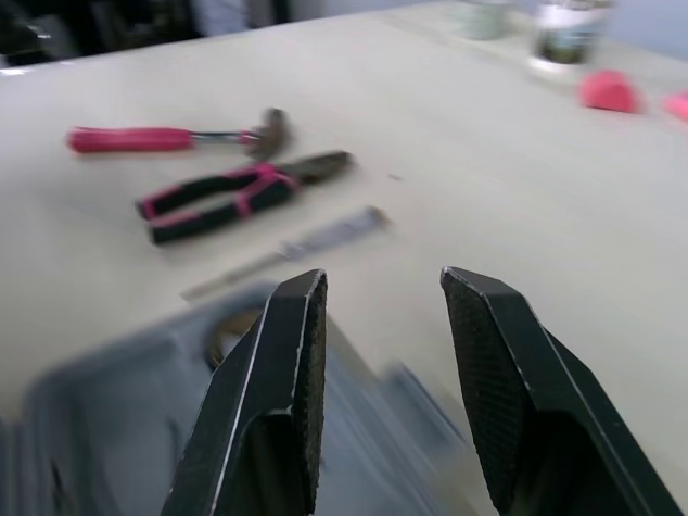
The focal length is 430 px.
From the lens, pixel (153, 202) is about 28.4 cm away.
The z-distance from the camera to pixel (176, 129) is 36.2 cm.
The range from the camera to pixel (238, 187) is 30.5 cm.
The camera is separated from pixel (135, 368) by 19.7 cm.
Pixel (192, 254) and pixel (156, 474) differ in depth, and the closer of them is pixel (156, 474).
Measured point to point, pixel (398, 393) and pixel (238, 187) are 19.1 cm apart.
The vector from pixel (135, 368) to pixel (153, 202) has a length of 12.8 cm.
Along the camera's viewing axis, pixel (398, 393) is 18.3 cm out.
